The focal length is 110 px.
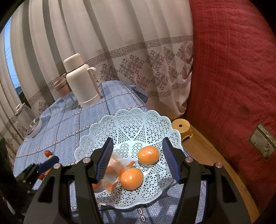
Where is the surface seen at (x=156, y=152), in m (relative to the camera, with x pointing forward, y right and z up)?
(0.184, 0.036, -0.072)

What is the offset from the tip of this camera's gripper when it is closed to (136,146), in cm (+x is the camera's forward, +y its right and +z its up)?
(10.8, -0.1, -4.1)

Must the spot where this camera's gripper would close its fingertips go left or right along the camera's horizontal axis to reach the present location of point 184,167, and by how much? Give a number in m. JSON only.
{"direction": "right", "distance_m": 0.036}

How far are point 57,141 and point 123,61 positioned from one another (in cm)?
54.1

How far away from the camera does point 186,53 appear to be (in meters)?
0.724

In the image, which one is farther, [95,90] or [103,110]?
[95,90]

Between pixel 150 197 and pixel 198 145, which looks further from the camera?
pixel 198 145

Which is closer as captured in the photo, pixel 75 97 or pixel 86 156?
pixel 86 156

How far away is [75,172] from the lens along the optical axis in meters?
0.060

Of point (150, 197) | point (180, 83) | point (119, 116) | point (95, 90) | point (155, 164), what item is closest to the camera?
point (150, 197)

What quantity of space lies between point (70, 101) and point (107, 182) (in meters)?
0.485

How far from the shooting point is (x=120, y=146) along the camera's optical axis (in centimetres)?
24.8

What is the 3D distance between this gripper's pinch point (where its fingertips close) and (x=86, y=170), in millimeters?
75

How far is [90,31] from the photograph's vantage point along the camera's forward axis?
0.461 m

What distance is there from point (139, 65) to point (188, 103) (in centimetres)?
65.7

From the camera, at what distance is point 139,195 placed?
13.3 cm

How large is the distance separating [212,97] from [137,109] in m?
0.783

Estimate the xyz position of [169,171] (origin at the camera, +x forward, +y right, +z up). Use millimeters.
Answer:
(147, 53, -95)

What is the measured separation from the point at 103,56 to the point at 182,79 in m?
0.650

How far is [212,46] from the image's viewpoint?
0.538 m

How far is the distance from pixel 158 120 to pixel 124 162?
4.46 inches

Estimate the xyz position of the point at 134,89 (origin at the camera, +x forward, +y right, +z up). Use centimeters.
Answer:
(62.8, -1.3, 14.1)

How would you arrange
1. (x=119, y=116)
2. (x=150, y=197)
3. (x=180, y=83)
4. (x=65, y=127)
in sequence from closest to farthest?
(x=150, y=197)
(x=119, y=116)
(x=65, y=127)
(x=180, y=83)

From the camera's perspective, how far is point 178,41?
0.637 meters

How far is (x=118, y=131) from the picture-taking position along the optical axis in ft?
0.867

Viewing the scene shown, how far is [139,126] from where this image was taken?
0.258 m

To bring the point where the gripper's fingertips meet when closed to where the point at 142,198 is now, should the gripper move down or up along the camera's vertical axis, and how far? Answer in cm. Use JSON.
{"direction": "down", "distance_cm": 8.9}
